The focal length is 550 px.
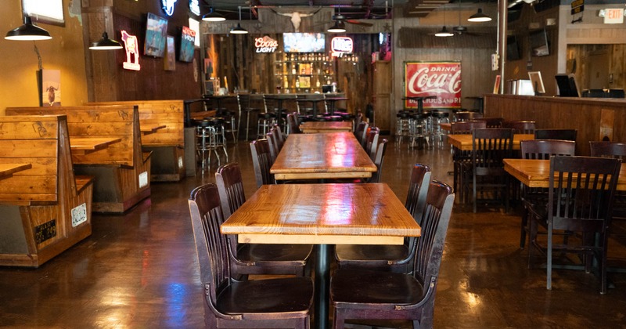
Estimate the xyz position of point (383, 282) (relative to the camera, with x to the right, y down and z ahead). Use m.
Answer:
(0.31, 0.53, 2.45)

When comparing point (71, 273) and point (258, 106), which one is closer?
point (71, 273)

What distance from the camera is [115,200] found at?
19.6ft

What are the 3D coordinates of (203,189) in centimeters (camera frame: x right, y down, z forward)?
(-47, 11, 238)

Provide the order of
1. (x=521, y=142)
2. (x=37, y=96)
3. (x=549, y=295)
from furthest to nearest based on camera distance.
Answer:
(x=37, y=96)
(x=521, y=142)
(x=549, y=295)

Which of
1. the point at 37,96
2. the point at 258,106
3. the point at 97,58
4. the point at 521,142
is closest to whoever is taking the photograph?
the point at 521,142

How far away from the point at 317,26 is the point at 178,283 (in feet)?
38.3

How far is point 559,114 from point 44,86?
6.19 metres

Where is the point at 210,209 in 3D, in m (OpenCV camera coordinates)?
(-0.45, 0.20, 2.40)

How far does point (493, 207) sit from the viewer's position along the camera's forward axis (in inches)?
241

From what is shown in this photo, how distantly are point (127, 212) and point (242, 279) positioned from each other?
368cm

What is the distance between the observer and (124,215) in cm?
597

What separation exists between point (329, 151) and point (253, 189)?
272 cm

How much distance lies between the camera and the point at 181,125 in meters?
7.92

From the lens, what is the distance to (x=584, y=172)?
339 centimetres

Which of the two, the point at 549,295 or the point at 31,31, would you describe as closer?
the point at 549,295

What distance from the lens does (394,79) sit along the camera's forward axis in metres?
13.9

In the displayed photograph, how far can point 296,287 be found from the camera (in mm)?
2393

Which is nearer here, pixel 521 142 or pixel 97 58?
pixel 521 142

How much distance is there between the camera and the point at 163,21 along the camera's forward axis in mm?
10031

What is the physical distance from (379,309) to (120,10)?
7.66 meters

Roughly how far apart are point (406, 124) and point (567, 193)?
967 centimetres

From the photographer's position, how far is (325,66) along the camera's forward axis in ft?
54.5
